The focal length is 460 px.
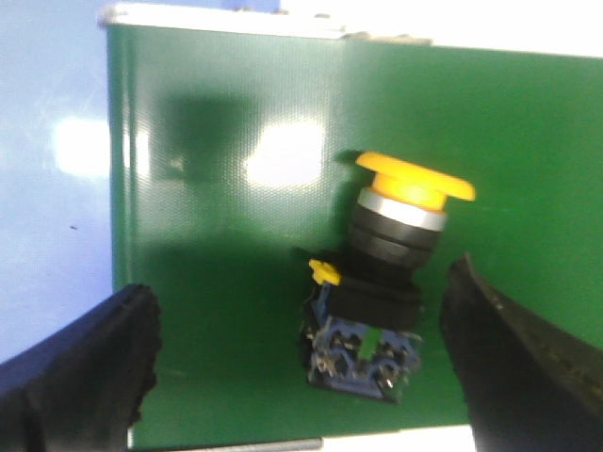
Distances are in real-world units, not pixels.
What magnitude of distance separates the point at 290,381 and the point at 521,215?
106mm

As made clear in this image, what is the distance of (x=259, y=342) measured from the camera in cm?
16.7

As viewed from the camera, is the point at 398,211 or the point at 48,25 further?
the point at 48,25

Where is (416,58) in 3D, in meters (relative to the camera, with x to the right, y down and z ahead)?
(0.039, -0.051, 0.159)

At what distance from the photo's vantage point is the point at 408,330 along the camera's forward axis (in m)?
0.14

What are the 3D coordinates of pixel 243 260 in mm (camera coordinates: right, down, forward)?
(-20, 19, 162)

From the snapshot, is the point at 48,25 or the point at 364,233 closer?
the point at 364,233

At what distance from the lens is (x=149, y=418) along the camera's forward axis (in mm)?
165

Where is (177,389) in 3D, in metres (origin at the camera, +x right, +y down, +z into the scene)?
(-0.044, 0.064, 0.165)

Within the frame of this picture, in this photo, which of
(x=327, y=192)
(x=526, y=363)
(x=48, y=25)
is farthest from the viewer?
(x=48, y=25)

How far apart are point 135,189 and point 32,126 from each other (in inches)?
3.52

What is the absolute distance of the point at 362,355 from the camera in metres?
0.15

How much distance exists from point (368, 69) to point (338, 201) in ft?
0.15

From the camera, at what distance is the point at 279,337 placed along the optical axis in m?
0.17

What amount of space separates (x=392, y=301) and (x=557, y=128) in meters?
0.09

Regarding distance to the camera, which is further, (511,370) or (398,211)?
(398,211)

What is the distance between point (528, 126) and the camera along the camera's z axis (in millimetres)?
169

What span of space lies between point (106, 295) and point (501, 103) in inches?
7.48

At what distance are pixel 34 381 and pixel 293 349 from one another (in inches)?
4.32

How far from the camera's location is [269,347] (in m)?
0.17

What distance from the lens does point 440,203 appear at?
146mm

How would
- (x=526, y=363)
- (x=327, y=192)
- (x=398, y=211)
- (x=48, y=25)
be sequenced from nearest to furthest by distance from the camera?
(x=526, y=363)
(x=398, y=211)
(x=327, y=192)
(x=48, y=25)

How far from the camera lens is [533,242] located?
17.7cm
